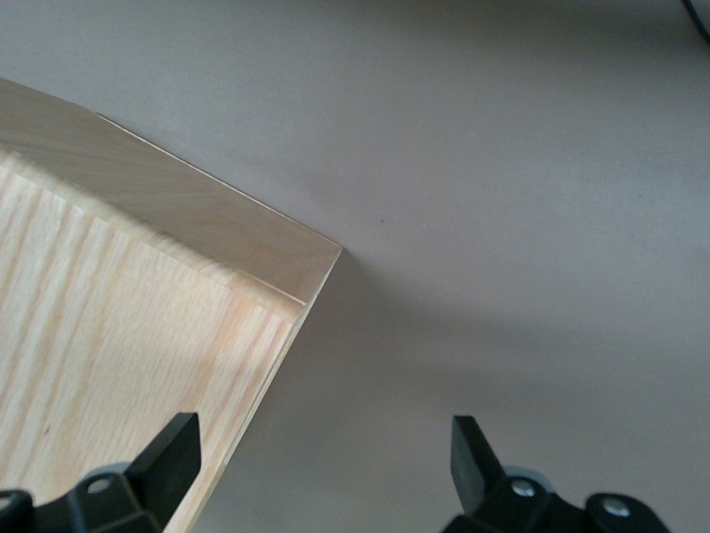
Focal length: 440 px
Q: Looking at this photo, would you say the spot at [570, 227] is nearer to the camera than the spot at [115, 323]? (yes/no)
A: No.
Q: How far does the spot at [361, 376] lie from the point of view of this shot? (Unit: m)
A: 0.505 m.
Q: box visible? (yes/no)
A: Yes.
